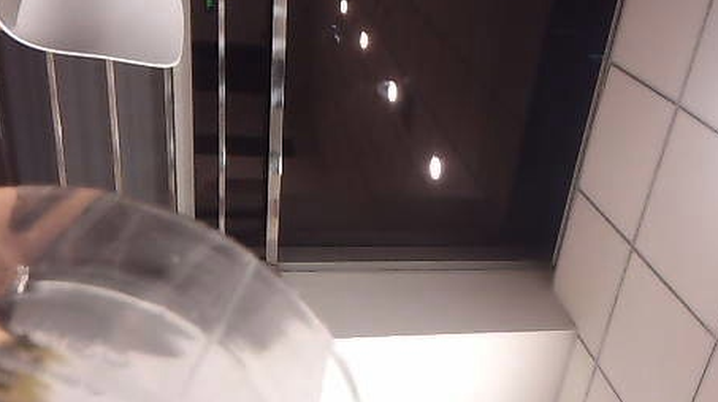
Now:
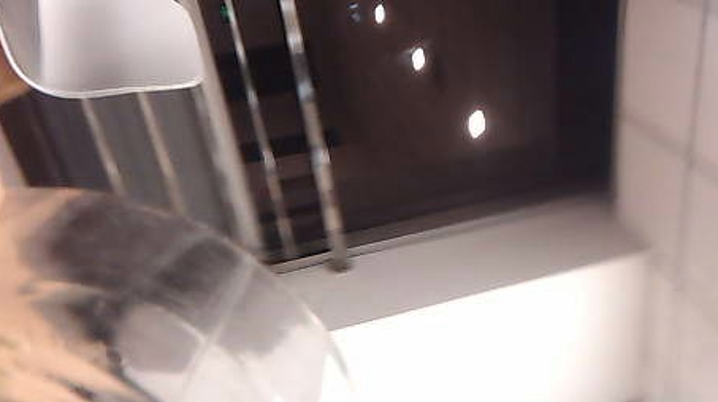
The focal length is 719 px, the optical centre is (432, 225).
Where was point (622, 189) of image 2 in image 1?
[563, 262]
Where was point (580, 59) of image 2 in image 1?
[549, 130]
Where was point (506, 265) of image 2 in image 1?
[436, 312]
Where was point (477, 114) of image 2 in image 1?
[439, 159]
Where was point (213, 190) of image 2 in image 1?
[159, 175]
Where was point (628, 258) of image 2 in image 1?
[556, 332]
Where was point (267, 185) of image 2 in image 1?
[217, 182]
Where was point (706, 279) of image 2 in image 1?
[624, 366]
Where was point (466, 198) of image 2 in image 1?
[411, 238]
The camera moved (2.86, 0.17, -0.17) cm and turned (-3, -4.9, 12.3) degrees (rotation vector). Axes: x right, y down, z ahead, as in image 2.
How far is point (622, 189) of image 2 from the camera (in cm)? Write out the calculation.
Same point in image 1: (563, 262)
Lens distortion: small
With the camera's turn undone = (563, 262) rotated by (3, 4.9, -12.3) degrees = (628, 189)
Shift in x = 628 - 622 = 6 px, too small to triangulate
Depth by eye: about 322.6 cm
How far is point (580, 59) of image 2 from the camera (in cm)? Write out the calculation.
Same point in image 1: (549, 130)
Lens distortion: small
With the camera's turn undone = (549, 130) rotated by (3, 4.9, -12.3) degrees = (586, 60)
Shift in x = 586 - 580 = 6 px, too small to triangulate
Depth by eye: about 326.0 cm
